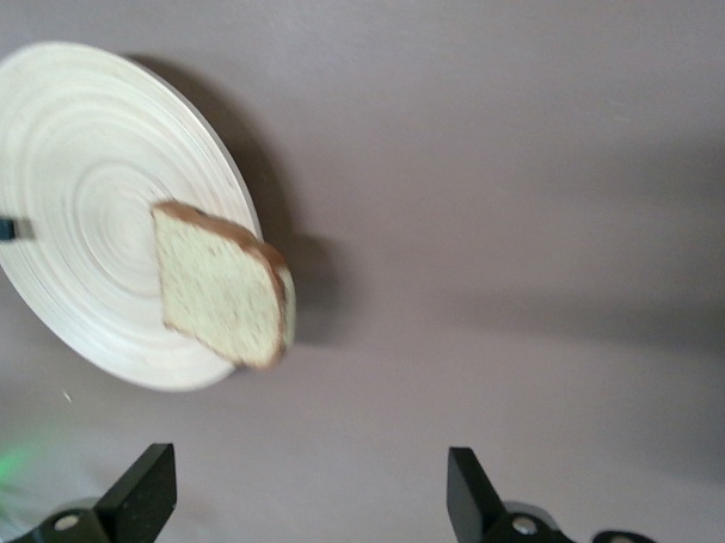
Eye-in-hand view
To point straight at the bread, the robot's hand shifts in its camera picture up.
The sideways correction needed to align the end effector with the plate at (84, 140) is 20.4 centimeters to the left.
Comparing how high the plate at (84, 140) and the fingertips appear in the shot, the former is higher.
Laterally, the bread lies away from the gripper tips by 7.4 centimeters to the left.
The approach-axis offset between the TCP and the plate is 23.8 centimeters.
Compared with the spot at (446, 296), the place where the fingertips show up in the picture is lower.
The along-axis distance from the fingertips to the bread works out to 18.1 centimeters.
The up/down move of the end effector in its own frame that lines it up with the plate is 15.7 centimeters up.
